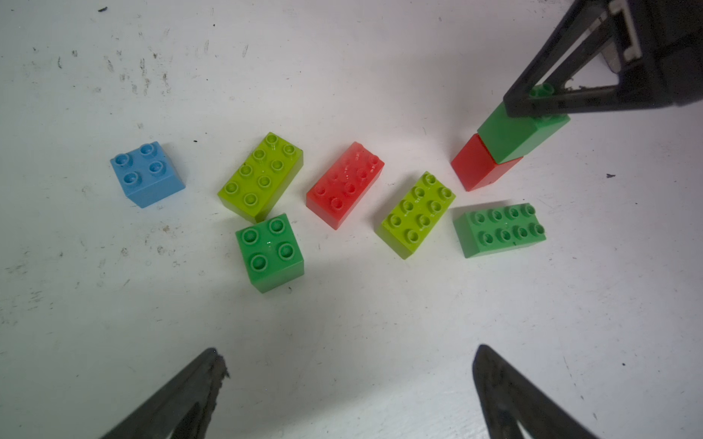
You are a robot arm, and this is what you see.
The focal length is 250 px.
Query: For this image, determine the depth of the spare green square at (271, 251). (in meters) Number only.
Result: 0.149
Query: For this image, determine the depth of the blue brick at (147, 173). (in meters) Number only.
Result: 0.174
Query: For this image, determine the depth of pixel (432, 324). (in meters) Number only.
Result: 0.188
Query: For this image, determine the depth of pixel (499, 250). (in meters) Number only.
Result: 0.207
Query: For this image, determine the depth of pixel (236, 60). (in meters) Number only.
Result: 0.249
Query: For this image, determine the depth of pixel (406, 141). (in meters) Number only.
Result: 0.247
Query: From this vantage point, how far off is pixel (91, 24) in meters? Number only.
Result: 0.237
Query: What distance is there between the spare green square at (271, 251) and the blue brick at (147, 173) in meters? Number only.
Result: 0.108
